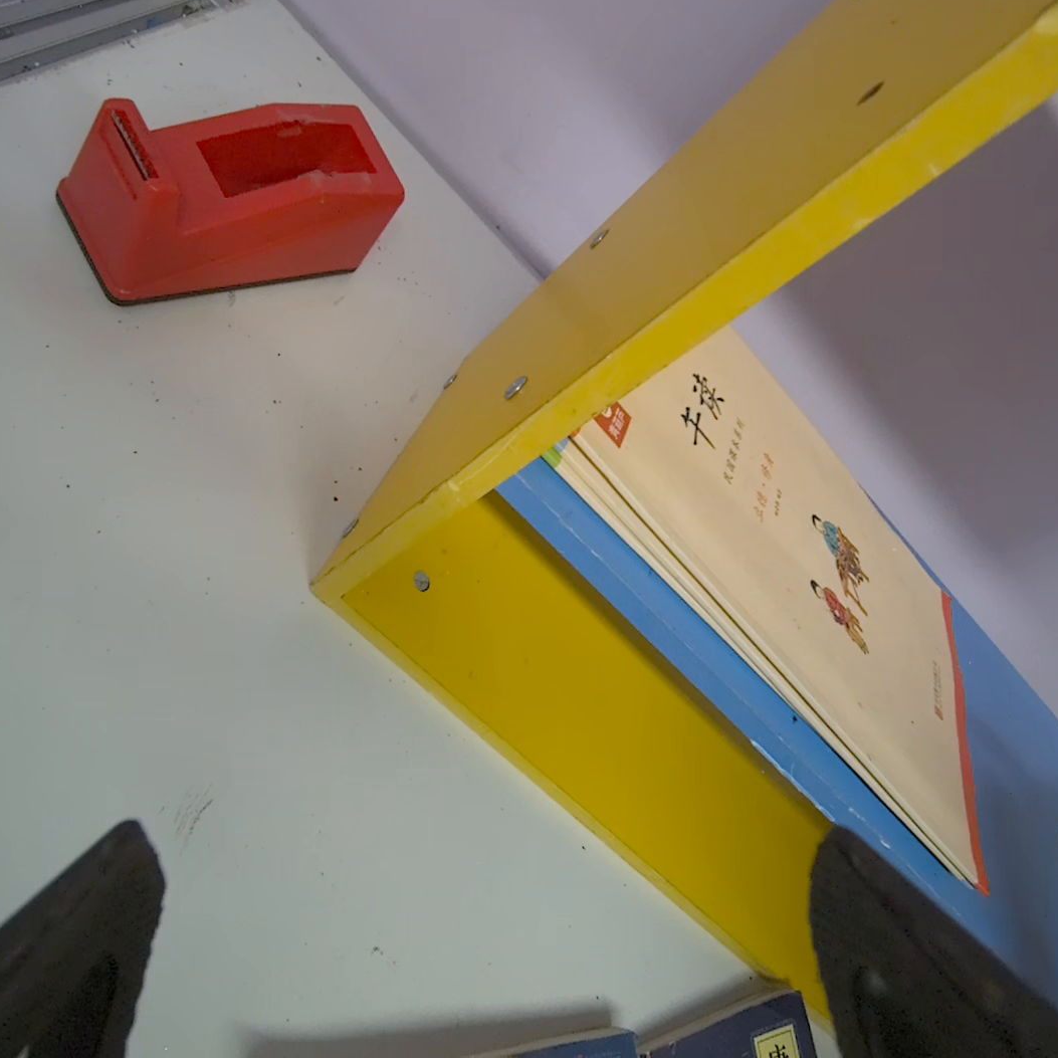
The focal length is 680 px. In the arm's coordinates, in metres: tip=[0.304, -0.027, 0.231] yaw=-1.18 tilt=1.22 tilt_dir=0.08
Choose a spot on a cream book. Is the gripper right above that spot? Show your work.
Cream book: at (709, 473)
Where the gripper would land: (86, 944)
Offset right in the image ≈ 0.153 m
Offset up in the image ≈ 0.152 m
Image right, in the arm's axes = (cos(yaw), sin(yaw)) = (cos(-1.18), sin(-1.18)) = (0.381, -0.925)
Image up, in the arm's axes = (-sin(yaw), cos(yaw)) = (0.925, 0.381)
Move = offset right · image right + offset up · image up = 0.153 · (0.381, -0.925) + 0.152 · (0.925, 0.381) = (0.199, -0.084) m
Target = tip + move = (0.304, -0.027) + (0.199, -0.084) = (0.503, -0.111) m
Length of the move = √(0.199² + (-0.084)²) = 0.216 m
Lined up (within 0.02 m)? 0.216 ≥ 0.02, so no
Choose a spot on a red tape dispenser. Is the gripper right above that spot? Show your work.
Red tape dispenser: at (247, 197)
Where the gripper would land: (86, 944)
Offset right in the image ≈ -0.037 m (measured in the arm's xy plane; from this camera angle, the point appears right of the landing spot)
Offset up in the image ≈ 0.267 m
Image right, in the arm's axes = (cos(yaw), sin(yaw)) = (cos(-1.18), sin(-1.18)) = (0.381, -0.925)
Image up, in the arm's axes = (-sin(yaw), cos(yaw)) = (0.925, 0.381)
Move = offset right · image right + offset up · image up = -0.037 · (0.381, -0.925) + 0.267 · (0.925, 0.381) = (0.233, 0.136) m
Target = tip + move = (0.304, -0.027) + (0.233, 0.136) = (0.537, 0.109) m
Length of the move = √(0.233² + 0.136²) = 0.270 m
Lined up (within 0.02 m)? 0.270 ≥ 0.02, so no
